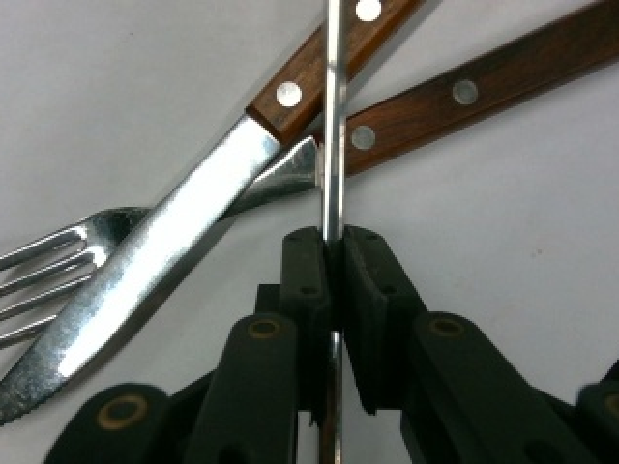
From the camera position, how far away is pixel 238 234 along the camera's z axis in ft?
0.36

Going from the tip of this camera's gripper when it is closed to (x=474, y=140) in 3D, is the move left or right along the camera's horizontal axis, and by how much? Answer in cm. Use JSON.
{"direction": "right", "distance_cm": 3.8}

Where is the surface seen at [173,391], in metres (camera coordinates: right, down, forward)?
(-0.036, 0.043, 0.110)

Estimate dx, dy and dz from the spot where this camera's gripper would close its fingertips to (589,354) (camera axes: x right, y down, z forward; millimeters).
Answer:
(69, 25, 0)

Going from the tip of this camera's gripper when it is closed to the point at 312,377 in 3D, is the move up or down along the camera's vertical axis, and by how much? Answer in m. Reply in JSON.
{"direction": "down", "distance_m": 0.017}

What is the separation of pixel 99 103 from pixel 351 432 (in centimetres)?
10.6

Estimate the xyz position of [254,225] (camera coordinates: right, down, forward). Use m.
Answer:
(-0.015, -0.002, 0.110)

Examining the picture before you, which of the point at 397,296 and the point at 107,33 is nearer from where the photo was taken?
the point at 397,296

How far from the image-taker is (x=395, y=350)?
0.07 meters

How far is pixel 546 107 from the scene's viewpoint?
112mm

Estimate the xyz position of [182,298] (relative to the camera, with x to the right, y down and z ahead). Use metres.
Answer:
(-0.034, 0.018, 0.110)

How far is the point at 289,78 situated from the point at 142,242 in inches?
2.10

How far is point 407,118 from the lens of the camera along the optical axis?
10.2 centimetres

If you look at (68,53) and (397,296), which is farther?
(68,53)

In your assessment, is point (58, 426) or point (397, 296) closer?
point (397, 296)

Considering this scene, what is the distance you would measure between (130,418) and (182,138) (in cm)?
7.7

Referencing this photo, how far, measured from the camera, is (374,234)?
91mm

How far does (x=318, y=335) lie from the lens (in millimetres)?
71

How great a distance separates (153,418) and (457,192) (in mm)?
91

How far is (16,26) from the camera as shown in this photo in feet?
0.35

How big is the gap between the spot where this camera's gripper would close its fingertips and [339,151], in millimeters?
30

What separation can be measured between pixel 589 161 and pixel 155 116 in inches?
4.53

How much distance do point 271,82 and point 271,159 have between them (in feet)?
0.06

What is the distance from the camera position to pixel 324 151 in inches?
3.99

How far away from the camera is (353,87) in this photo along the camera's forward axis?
0.11 m
